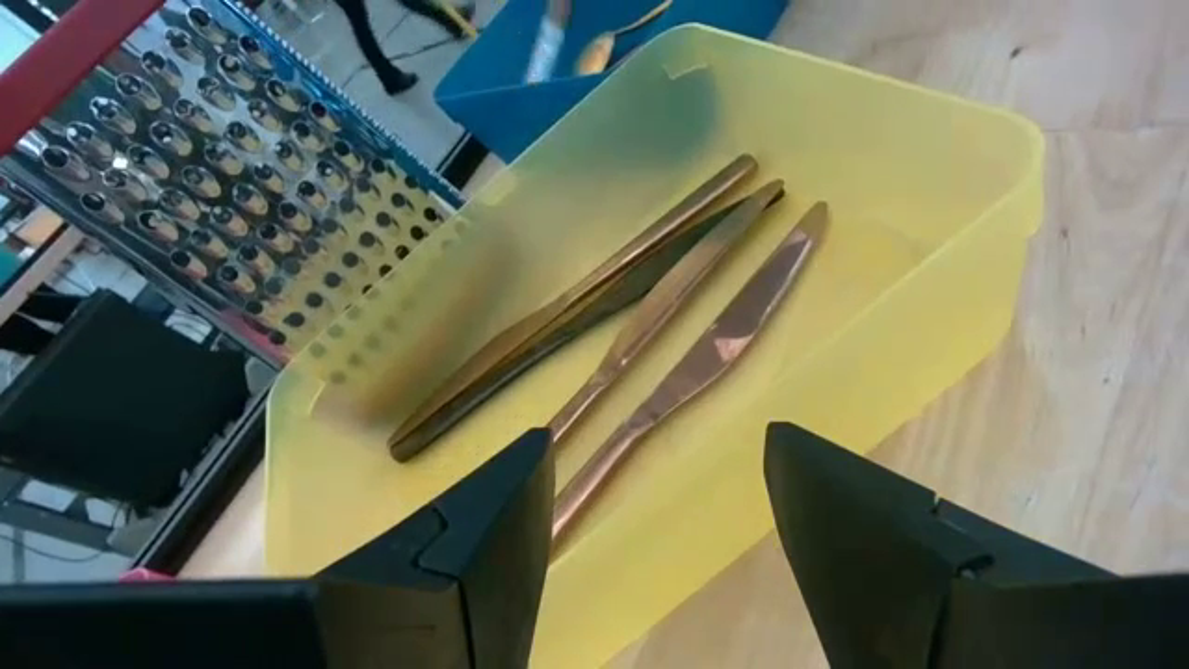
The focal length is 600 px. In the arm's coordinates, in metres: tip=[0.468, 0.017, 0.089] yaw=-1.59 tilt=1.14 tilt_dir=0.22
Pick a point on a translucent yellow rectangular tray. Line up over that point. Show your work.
Translucent yellow rectangular tray: pixel (965, 279)
Spot straight below the gripper: (790, 602)
Offset right in the picture ≈ 0.068 m
Offset up in the picture ≈ 0.049 m
Picture right, in the arm's axes = (cos(yaw), sin(yaw)) = (cos(-1.59), sin(-1.59)) = (-0.019, -1.000)
Picture up, in the arm's axes = (-sin(yaw), cos(yaw)) = (1.000, -0.019)
Move = offset right · picture right + offset up · picture up = 0.068 · (-0.019, -1.000) + 0.049 · (1.000, -0.019) = (0.048, -0.069) m
Goal = tip + move = (0.468, 0.017) + (0.048, -0.069) = (0.516, -0.052) m
Length of the move = √(0.048² + (-0.069)²) = 0.084 m
Lined up before the move (within 0.02 m)? 0.084 ≥ 0.02, so no
